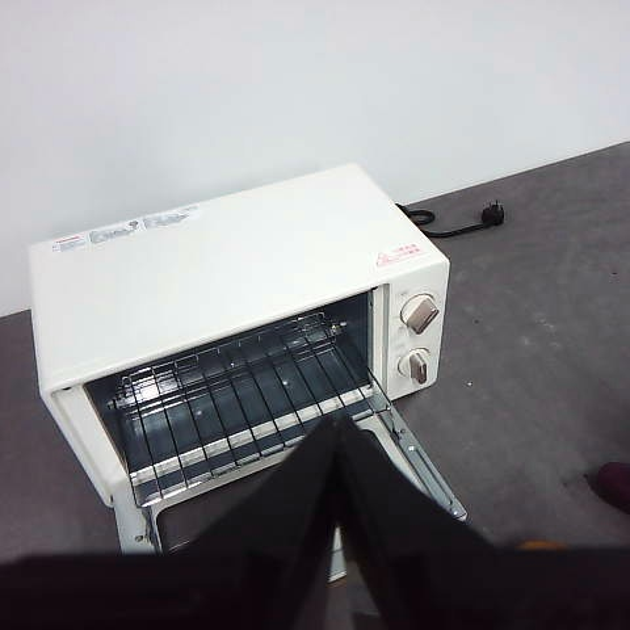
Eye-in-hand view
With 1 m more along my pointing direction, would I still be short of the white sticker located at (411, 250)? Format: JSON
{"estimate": false}
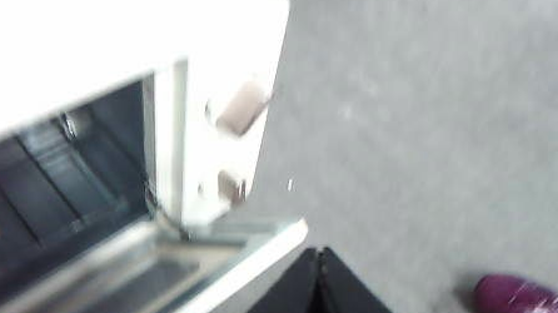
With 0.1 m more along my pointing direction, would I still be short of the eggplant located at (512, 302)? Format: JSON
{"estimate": true}
